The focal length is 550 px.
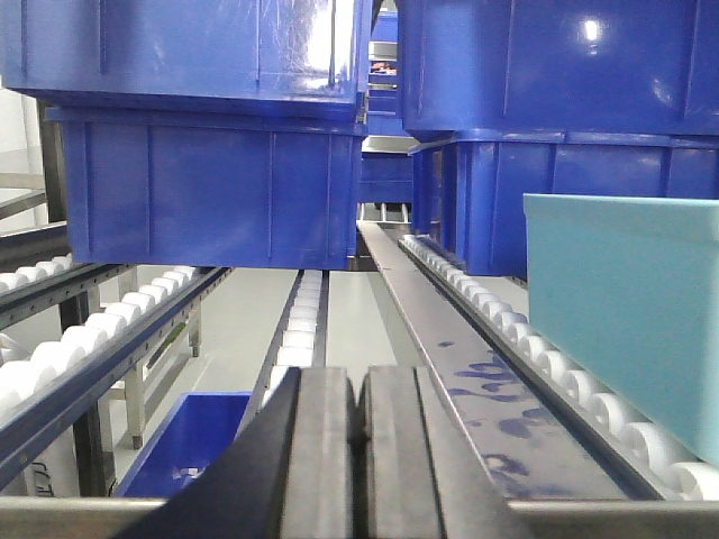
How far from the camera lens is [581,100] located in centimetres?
64.9

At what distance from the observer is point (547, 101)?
0.652 metres

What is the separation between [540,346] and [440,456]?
351 mm

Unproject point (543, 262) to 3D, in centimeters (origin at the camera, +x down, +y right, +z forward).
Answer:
(1.3, 14.5, 40.3)

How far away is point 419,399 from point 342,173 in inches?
21.71

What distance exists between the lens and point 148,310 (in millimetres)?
507

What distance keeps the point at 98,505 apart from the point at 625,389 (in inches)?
10.25

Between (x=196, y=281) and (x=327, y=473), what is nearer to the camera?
(x=327, y=473)

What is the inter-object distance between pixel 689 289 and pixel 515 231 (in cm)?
44.2

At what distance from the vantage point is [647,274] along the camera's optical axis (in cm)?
27.3

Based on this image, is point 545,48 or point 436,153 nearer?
point 545,48

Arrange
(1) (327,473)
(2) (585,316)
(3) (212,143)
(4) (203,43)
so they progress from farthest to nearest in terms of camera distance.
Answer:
(3) (212,143)
(4) (203,43)
(2) (585,316)
(1) (327,473)

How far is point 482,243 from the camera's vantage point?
68.1cm

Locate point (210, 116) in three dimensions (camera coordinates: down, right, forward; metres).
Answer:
(-0.140, -0.143, 0.608)

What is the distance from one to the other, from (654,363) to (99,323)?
36.2cm

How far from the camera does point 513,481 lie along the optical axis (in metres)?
0.222

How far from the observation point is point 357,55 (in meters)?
0.536

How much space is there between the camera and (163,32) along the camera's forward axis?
1.689ft

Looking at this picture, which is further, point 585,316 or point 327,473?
point 585,316

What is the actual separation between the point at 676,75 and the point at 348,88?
15.26 inches

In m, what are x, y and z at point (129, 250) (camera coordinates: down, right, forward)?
(0.008, -0.249, 0.656)

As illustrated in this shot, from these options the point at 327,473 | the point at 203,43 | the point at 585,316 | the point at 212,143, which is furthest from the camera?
the point at 212,143

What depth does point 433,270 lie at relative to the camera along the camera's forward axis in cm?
76.2
